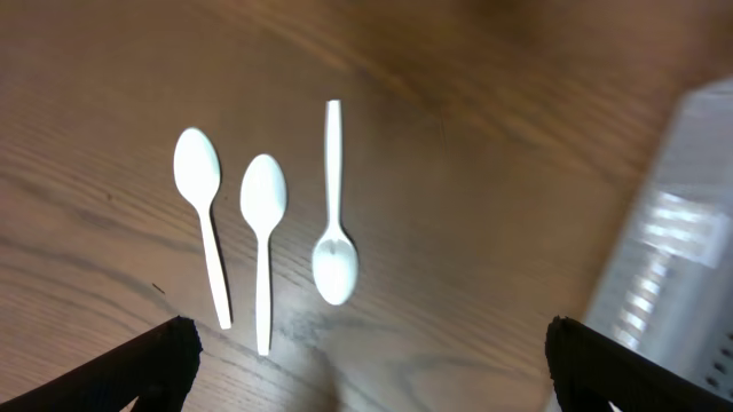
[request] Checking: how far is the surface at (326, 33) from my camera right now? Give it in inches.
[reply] 11.8 in
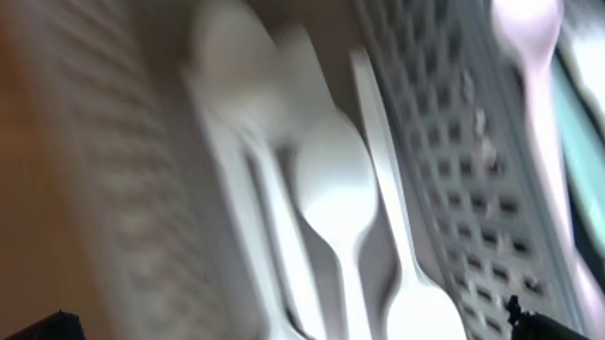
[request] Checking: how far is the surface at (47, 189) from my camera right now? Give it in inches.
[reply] 8.3 in
